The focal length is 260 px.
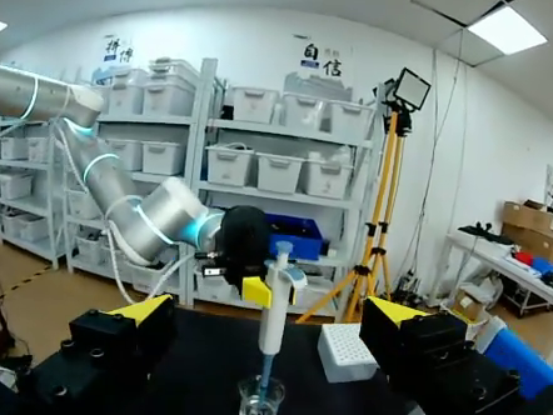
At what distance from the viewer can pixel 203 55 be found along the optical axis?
2009mm

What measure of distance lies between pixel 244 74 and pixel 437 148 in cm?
193.5

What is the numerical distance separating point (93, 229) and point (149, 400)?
2293mm

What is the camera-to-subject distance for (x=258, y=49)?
2.015 meters

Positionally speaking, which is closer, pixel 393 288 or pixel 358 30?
pixel 358 30

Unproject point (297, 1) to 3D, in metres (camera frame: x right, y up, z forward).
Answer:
(0.194, 1.818, 1.811)

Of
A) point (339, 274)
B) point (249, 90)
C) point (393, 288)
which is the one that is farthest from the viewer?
point (393, 288)

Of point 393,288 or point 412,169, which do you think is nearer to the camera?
point 412,169

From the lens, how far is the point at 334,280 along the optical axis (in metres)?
2.241

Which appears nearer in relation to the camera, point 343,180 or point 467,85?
point 343,180

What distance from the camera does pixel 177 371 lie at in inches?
15.85

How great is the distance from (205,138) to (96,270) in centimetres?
144.2

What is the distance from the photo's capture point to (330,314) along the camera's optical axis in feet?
6.258

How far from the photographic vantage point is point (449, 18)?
4.637 feet

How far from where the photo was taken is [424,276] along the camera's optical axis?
2.436m

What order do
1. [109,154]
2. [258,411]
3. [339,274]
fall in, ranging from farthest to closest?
[339,274]
[109,154]
[258,411]

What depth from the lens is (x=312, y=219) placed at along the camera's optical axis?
7.440ft

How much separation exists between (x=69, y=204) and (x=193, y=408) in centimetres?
216.9

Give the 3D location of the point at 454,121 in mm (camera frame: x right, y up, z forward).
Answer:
(1832, 875, 2156)

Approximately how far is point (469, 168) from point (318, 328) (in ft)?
8.669

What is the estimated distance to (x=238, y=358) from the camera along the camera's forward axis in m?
0.479

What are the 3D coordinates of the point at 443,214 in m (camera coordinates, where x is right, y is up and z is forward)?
(1.710, -0.070, 2.317)

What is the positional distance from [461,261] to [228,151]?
2667 millimetres
